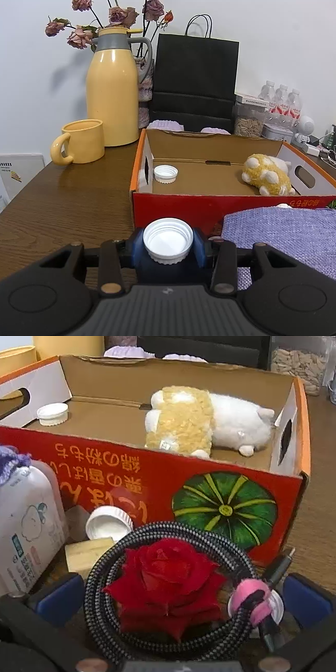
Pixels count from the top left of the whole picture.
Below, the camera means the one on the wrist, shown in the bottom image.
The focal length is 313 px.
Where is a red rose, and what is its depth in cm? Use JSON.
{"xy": [166, 587], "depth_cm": 11.3}
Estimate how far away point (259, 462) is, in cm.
29.2
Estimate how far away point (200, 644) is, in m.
0.113
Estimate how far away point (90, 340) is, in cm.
49.8
